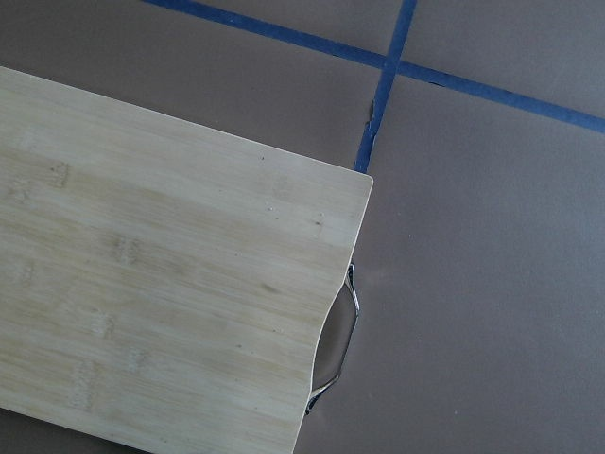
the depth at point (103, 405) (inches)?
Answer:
The camera is 12.8 in from point (103, 405).
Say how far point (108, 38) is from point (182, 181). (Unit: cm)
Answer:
roughly 12.3 cm
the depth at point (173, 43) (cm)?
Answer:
Somewhere near 32.8 cm.
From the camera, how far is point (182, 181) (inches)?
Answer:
Maybe 12.6 in.
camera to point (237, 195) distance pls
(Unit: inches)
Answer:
Close to 12.6 in.
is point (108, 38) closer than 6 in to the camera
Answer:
no
